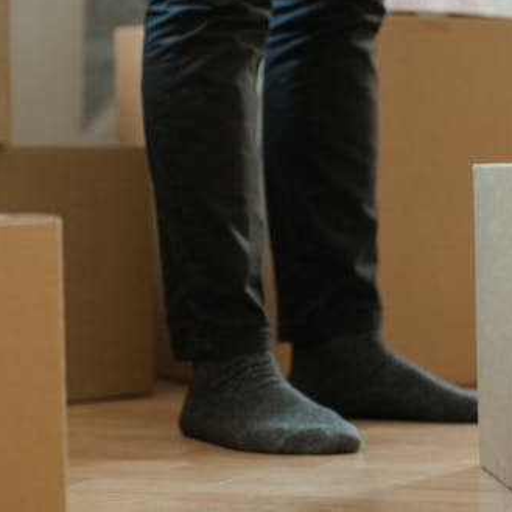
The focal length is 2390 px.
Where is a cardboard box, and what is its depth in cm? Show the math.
Position in the image: (434, 154)
Endpoints: (388, 336), (500, 19)
Size in pixels = sqrt((500 - 388)**2 + (336 - 19)**2) = 336 px
Physical size ~ 50.0 cm
Distance from the camera = focal length * physical size / size in pixels = 2390 * 50.0 / 336 = 355.7 cm
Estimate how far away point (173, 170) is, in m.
2.893
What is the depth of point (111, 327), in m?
3.435
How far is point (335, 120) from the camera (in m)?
3.077
